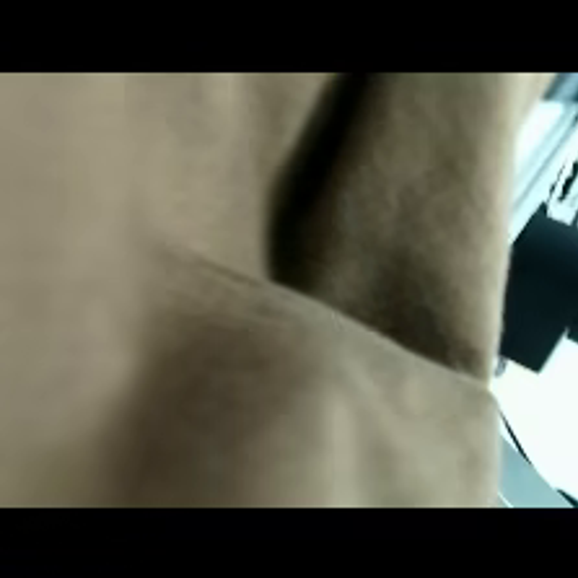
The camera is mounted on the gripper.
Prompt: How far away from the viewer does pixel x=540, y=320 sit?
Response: approximately 52.4 centimetres

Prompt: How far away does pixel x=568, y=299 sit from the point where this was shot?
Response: approximately 50.1 centimetres

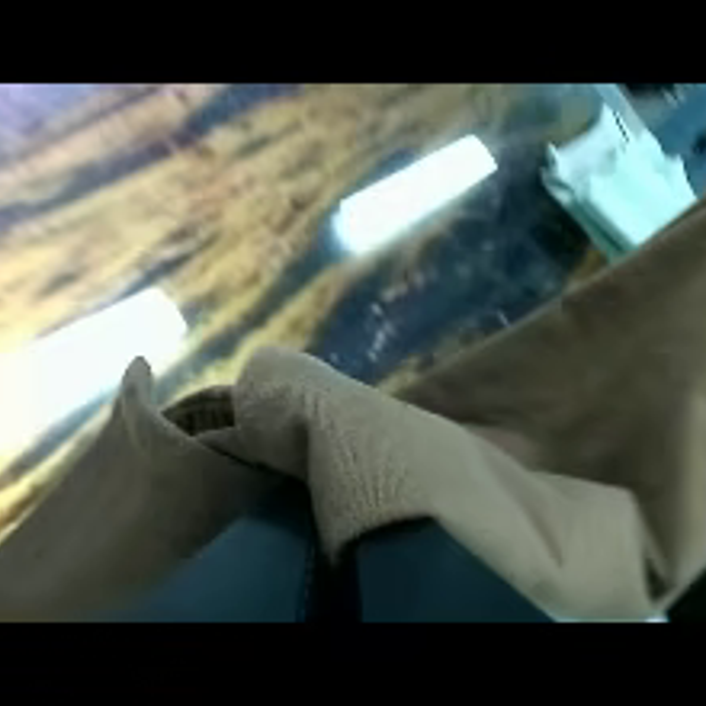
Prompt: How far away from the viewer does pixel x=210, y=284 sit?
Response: approximately 60.8 centimetres

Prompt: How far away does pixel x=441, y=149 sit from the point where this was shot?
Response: approximately 82.4 centimetres

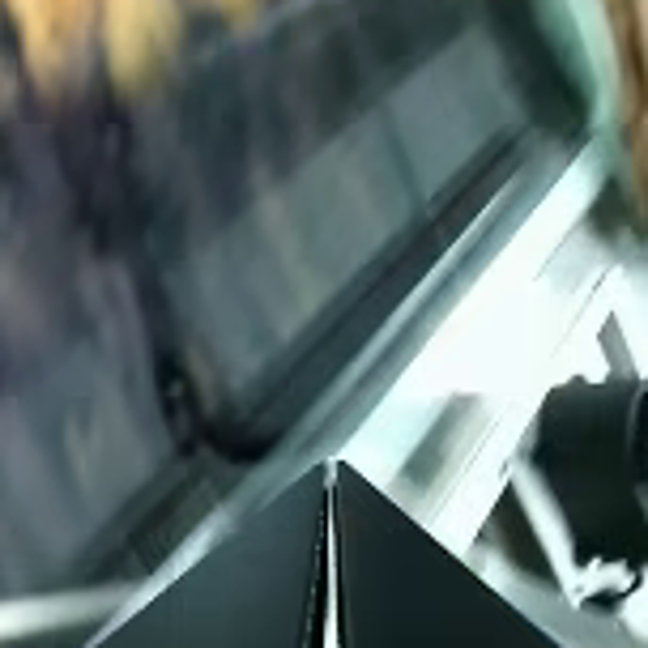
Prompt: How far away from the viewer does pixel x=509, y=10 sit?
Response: approximately 80.6 centimetres

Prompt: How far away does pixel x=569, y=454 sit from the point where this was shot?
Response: approximately 71.2 centimetres

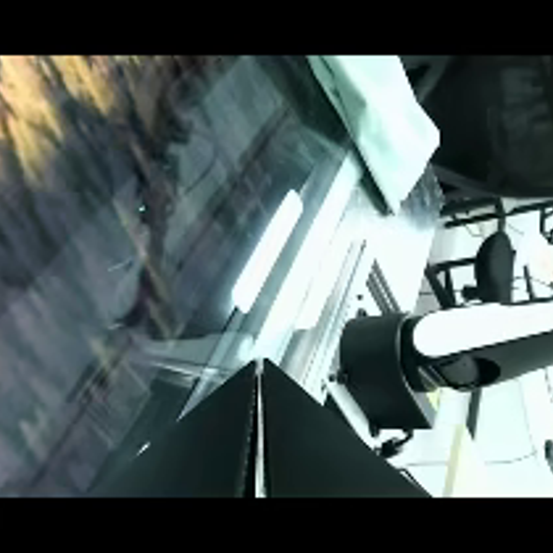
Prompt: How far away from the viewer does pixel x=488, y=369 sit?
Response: approximately 66.4 centimetres

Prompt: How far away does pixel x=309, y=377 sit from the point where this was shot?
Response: approximately 67.3 centimetres

